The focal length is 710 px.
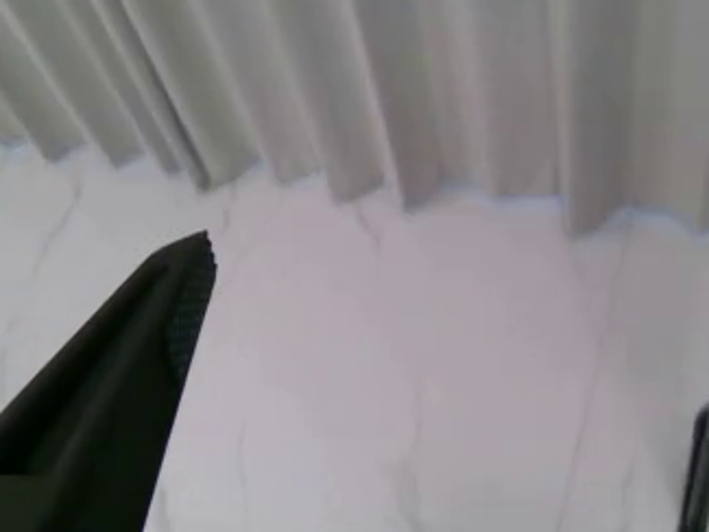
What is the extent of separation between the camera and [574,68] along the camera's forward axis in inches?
47.08

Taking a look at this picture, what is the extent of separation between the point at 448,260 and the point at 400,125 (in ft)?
0.95

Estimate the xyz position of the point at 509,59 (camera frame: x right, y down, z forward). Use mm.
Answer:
(285, -375, 1269)

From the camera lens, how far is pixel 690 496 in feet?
3.19

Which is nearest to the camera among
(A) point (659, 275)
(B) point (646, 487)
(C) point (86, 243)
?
(B) point (646, 487)

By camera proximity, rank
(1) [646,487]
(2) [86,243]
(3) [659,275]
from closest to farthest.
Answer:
(1) [646,487]
(3) [659,275]
(2) [86,243]

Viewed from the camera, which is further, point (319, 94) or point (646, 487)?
point (319, 94)

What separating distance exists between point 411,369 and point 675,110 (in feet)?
2.18

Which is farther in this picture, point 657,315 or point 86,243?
point 86,243

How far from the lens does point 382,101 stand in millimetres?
1386

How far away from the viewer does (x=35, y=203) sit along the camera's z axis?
1868 millimetres

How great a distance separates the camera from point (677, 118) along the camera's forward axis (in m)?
1.21

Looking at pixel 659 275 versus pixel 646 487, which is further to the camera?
pixel 659 275

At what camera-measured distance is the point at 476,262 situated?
1415 mm

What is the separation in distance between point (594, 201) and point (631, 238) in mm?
104

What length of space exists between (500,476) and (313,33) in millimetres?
876

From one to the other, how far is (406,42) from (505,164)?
12.51 inches

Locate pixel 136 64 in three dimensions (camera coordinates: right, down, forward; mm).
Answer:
(-439, -412, 1499)

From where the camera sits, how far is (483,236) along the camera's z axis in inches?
57.24

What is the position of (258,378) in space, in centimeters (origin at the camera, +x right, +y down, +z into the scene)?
(-17.6, 21.3, 136.4)

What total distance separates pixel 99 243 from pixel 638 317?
1.21 m

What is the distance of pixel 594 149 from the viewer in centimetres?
129.6

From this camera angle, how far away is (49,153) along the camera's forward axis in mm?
1945
